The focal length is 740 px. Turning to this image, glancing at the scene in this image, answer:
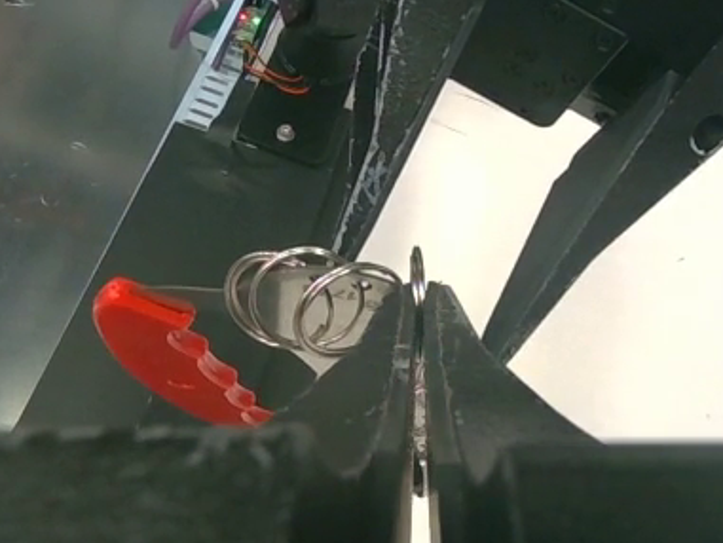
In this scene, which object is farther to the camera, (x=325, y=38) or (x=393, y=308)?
(x=325, y=38)

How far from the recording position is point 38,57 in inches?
22.29

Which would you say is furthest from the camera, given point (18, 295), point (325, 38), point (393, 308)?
point (325, 38)

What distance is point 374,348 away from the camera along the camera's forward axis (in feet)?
0.365

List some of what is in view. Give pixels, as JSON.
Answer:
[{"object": "keyring", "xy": [418, 297]}]

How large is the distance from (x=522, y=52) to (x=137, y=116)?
1.410ft

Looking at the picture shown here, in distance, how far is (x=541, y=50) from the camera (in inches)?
7.53

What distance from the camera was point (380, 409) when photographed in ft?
0.293

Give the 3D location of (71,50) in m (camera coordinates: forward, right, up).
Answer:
(0.574, -0.222, 0.170)

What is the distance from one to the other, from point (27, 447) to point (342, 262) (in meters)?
0.115

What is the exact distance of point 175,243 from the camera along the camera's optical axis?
53.0cm

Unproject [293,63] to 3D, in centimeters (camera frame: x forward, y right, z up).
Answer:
(59.1, -5.4, 16.7)

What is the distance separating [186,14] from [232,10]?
0.041 metres

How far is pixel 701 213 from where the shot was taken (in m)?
0.653

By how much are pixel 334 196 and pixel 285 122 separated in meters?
0.071

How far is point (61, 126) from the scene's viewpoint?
549mm

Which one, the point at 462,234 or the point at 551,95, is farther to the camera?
the point at 462,234

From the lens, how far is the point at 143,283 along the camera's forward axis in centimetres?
51.5
